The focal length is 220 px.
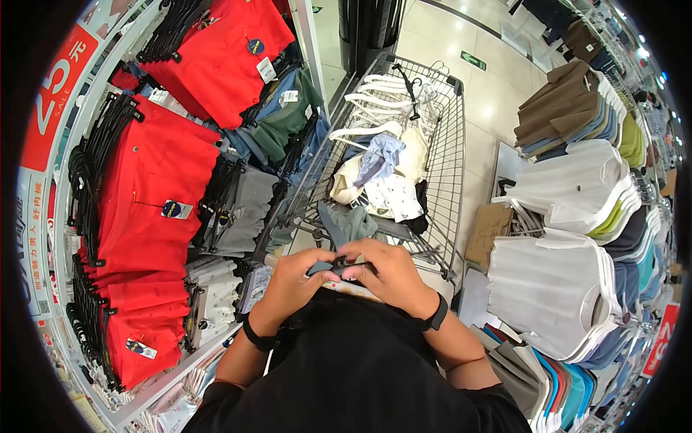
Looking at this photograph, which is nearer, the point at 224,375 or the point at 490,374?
the point at 490,374

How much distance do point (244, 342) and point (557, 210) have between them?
1.051 meters

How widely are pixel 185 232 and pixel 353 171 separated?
23.58 inches

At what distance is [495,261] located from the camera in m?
0.974

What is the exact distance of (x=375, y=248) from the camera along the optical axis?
0.933ft

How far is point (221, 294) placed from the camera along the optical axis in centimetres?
65.2

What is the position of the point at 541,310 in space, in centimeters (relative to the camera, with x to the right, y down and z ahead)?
(75.7, 38.8, 59.3)

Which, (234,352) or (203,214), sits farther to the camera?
(203,214)

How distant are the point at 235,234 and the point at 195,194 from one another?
0.260 meters

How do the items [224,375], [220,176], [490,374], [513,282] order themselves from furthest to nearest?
[513,282] → [220,176] → [224,375] → [490,374]

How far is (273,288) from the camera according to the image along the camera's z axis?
0.283 metres

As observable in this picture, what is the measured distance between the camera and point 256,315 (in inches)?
11.26

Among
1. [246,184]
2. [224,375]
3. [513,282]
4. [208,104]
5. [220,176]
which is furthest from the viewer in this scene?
[513,282]

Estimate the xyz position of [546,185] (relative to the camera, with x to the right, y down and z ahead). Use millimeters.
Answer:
(1244, -194, 1026)

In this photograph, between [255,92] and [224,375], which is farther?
[255,92]

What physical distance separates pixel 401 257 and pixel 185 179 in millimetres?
432

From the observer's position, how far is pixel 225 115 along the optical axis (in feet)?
1.277

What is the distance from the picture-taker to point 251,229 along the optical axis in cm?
74.8

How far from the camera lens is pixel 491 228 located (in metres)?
1.126

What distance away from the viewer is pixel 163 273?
342 mm

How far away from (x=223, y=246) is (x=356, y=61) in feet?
4.480

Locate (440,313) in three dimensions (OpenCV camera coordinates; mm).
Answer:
(129, 148, 292)

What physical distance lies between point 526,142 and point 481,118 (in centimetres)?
60.5
